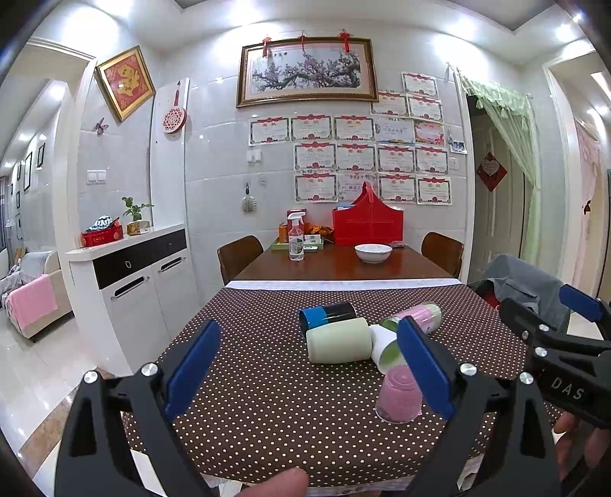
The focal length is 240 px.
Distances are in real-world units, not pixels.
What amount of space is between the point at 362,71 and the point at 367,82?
0.099m

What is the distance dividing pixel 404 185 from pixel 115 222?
1.796 m

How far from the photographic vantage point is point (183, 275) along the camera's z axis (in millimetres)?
1558

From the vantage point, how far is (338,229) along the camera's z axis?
135.3cm

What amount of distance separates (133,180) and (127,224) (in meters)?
0.382

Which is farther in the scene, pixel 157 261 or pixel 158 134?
pixel 158 134

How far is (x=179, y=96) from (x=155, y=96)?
0.281 m

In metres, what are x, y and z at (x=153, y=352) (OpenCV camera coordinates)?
(-0.957, 0.597, 1.140)

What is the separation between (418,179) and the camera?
141.1 centimetres

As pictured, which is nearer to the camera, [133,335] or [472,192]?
[133,335]

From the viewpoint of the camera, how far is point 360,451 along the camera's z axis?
21.0cm

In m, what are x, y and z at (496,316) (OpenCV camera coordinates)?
(0.498, 0.159, 0.455)

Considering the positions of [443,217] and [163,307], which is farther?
[443,217]

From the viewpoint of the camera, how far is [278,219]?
1553mm

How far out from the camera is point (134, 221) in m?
1.224

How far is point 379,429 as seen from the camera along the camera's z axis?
243mm

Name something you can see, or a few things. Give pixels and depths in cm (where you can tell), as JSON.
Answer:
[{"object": "white cup", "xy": [386, 348], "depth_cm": 33.6}, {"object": "blue-and-black cup", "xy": [328, 314], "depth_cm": 46.0}, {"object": "polka-dot tablecloth", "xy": [267, 413], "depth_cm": 28.2}, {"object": "pale green cup", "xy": [340, 340], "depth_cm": 36.8}, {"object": "pink cup", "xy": [399, 398], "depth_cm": 23.9}, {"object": "pink-and-green jar", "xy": [418, 315]}]

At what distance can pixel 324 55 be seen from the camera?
1215 mm
